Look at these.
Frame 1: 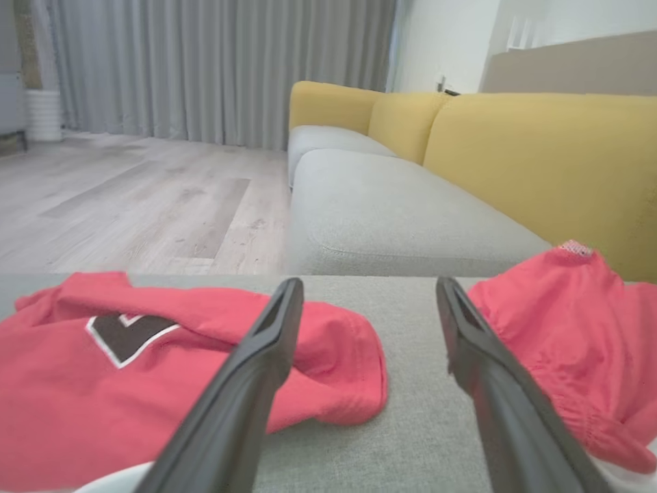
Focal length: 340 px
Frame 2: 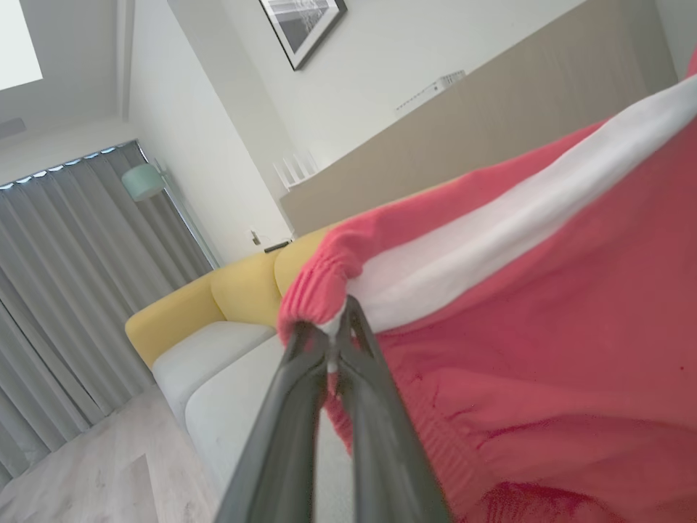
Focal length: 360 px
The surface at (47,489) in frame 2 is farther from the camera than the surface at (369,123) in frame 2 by 0.40 m.
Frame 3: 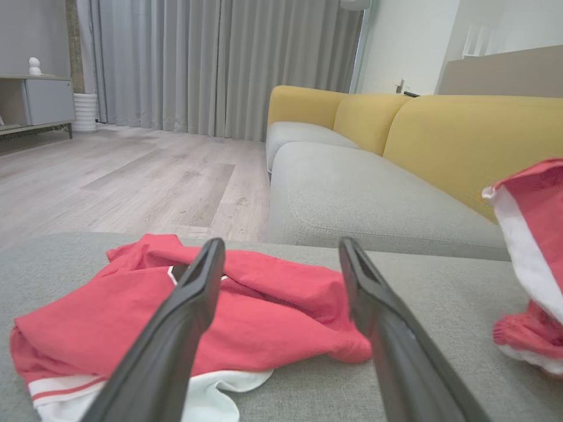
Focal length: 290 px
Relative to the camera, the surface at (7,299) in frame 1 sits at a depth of 0.30 m.
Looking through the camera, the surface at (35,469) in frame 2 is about 2.33 m away.
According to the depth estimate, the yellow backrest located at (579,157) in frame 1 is 0.71 m from the camera.
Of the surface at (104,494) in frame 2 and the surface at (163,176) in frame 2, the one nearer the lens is the surface at (104,494) in frame 2.
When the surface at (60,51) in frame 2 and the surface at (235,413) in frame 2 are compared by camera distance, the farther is the surface at (60,51) in frame 2.
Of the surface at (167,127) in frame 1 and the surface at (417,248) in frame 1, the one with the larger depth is the surface at (167,127) in frame 1.
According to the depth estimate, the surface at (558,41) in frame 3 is 1.26 m from the camera.
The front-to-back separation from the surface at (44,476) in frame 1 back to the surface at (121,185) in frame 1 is 1.73 m.
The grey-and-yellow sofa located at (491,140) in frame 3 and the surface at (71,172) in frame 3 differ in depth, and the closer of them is the grey-and-yellow sofa located at (491,140) in frame 3.
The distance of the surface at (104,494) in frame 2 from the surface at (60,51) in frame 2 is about 2.62 m.
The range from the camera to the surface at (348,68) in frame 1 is 3.29 m.
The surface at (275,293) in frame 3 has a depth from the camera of 0.24 m.
